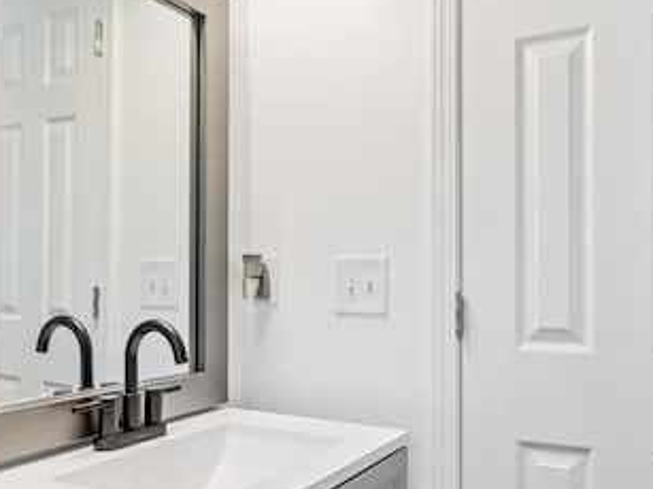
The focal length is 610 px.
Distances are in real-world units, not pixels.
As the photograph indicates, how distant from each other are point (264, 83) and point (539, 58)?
677 mm

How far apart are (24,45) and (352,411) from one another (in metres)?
0.97

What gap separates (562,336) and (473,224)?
293 millimetres

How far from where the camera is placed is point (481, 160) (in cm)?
127

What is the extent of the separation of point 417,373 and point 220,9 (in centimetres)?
96

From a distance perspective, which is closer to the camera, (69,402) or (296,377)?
(69,402)

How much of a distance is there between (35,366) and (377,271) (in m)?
0.70

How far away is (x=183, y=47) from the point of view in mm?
1451

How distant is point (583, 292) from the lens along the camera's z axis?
1.16m

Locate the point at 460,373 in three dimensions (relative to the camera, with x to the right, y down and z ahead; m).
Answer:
(0.29, 0.28, 1.28)

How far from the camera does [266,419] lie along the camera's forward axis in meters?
1.35

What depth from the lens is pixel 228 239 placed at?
1505 mm

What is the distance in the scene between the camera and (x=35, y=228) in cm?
113

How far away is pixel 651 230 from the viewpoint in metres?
1.10

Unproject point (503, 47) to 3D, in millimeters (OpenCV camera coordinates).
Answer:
(370, -404, 1255)

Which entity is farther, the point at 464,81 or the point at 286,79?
the point at 286,79

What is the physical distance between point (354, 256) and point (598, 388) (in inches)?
23.4

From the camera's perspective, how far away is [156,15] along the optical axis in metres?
1.39

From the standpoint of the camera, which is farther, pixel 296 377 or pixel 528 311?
pixel 296 377

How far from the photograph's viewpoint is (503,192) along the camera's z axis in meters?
1.24

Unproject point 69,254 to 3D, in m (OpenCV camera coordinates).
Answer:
(-0.47, 0.02, 1.19)
